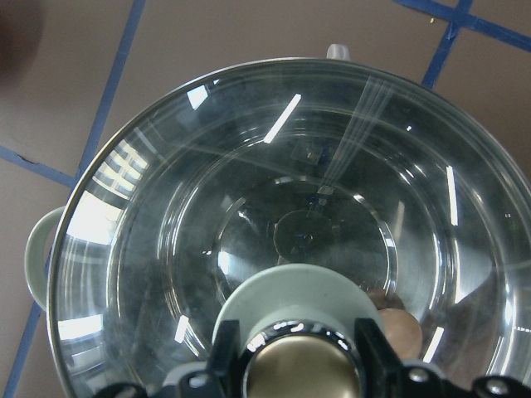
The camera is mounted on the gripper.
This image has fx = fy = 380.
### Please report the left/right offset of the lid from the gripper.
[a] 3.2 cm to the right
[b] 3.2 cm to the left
[a]

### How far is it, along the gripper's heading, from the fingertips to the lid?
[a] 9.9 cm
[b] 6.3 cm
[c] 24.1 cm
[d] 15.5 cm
[a]

